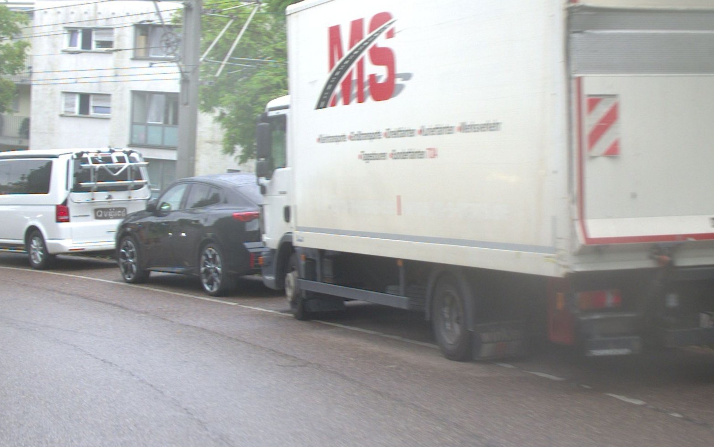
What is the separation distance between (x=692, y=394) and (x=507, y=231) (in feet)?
6.15

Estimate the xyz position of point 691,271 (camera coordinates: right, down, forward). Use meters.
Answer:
(2.35, 0.33, 10.98)

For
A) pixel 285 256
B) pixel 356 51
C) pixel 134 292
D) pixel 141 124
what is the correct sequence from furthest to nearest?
pixel 141 124, pixel 134 292, pixel 285 256, pixel 356 51

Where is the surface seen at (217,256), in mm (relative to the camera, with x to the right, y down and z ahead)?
(-1858, 430, 20665)

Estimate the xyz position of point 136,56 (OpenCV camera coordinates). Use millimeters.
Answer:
(-9159, -6877, 64412)

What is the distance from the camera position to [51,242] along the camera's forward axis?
2568 cm

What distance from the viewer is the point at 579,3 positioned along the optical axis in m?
10.5

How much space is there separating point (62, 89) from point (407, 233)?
5457 centimetres

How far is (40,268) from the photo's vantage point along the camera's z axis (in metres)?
25.5

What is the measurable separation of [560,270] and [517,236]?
509 millimetres

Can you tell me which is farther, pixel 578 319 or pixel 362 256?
pixel 362 256

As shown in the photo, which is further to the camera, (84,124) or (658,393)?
(84,124)

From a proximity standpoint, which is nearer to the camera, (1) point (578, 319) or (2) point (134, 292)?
(1) point (578, 319)

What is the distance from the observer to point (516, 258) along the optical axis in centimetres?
1149

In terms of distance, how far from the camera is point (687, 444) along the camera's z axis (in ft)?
30.2

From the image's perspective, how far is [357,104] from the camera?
587 inches

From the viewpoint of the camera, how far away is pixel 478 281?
42.1 feet

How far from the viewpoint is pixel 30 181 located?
2702 cm

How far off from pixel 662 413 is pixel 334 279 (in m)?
6.15

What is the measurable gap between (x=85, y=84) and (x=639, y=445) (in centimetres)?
5863

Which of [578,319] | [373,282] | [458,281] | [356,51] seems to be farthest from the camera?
[373,282]

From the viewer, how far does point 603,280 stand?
36.3 ft

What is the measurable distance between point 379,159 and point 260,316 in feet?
12.9
